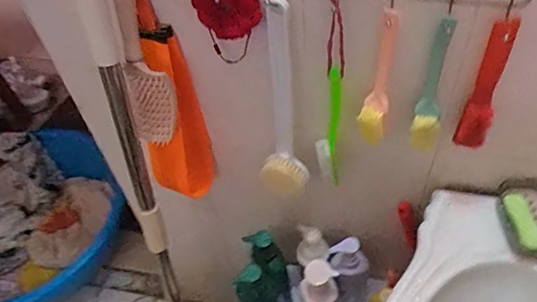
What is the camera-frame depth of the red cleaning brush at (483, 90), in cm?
59.9
